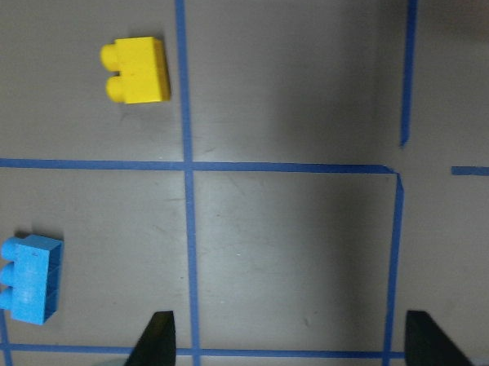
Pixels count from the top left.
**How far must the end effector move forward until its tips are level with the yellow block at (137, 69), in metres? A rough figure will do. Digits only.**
0.23

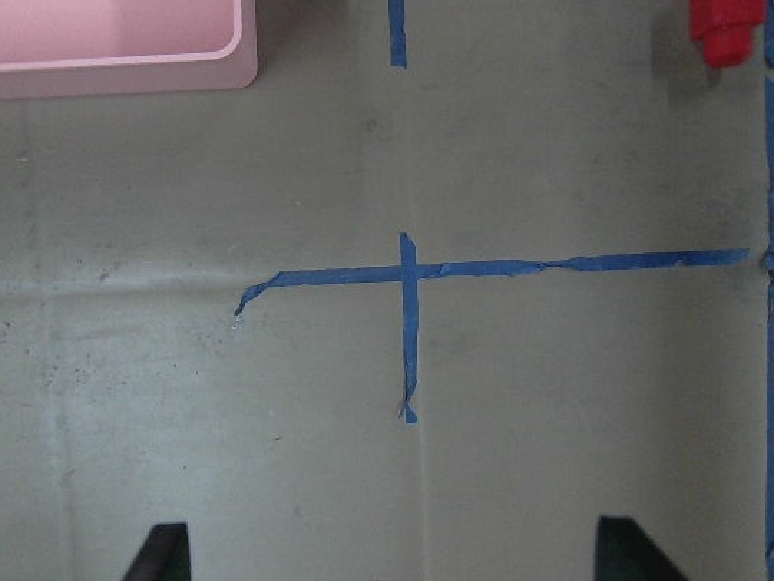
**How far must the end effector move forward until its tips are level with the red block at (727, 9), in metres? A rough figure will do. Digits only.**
0.26

